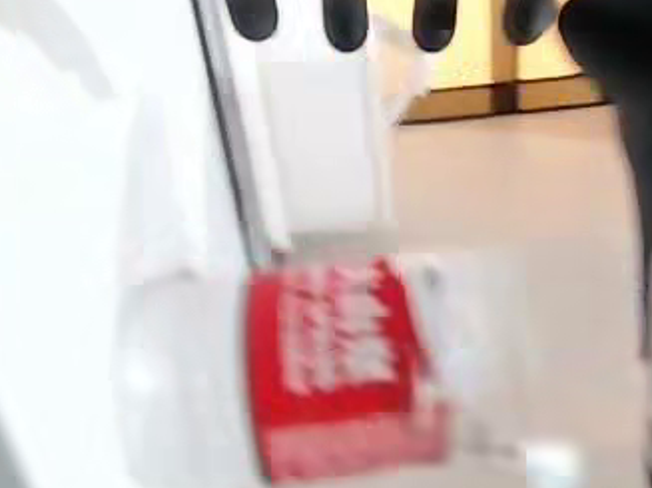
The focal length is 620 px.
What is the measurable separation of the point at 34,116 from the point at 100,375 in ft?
0.230

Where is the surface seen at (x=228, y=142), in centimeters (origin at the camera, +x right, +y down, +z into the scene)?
(-6.3, -6.7, 42.1)

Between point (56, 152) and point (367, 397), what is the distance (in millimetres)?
100

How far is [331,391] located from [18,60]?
0.109 meters

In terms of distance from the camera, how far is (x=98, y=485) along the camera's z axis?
6.68 inches

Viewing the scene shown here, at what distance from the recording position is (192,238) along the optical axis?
305 millimetres

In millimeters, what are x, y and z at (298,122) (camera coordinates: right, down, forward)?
(-17, -80, 411)

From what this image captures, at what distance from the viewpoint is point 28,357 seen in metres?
0.139

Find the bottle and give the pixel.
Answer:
(341,375)

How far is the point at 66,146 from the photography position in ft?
0.541

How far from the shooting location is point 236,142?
418 millimetres

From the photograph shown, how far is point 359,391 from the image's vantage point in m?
0.175

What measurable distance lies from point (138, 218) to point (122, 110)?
0.036 metres

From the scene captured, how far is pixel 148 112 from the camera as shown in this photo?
248 millimetres

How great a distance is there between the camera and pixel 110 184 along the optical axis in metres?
0.196
